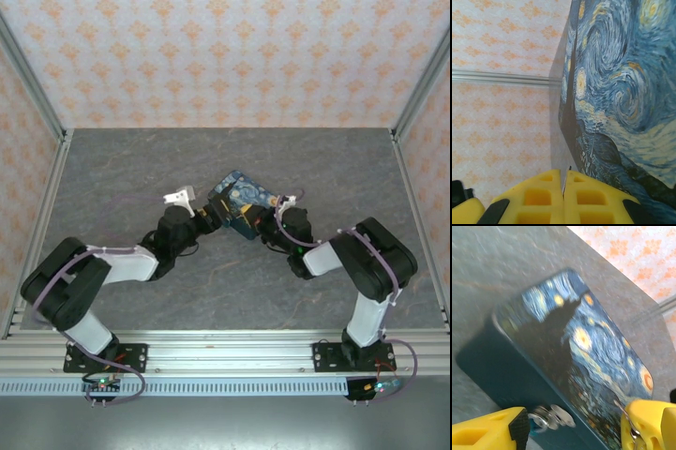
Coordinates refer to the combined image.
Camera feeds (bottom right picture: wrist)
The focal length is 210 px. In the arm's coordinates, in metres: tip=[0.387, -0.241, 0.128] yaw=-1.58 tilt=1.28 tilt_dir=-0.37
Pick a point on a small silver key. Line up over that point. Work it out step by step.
Small silver key: at (551, 418)
Spot straight below the gripper: (480, 448)
Offset right in the image: about 0.026 m
Offset up in the image: about 0.019 m
Image right, in the arm's axes = (cos(yaw), sin(yaw)) = (cos(-1.58), sin(-1.58)) = (-0.009, -1.000)
Image up, in the arm's axes = (-sin(yaw), cos(yaw)) = (1.000, -0.009)
Move = offset right * image right + offset up * image up = 0.026 * (-0.009, -1.000) + 0.019 * (1.000, -0.009) = (0.019, -0.026) m
New position = tip + move = (0.387, -0.241) + (0.019, -0.026) = (0.406, -0.267) m
Distance to move = sqrt(0.019^2 + (-0.026)^2) = 0.032 m
Already lined up (within 0.02 m)? 0.032 >= 0.02, so no
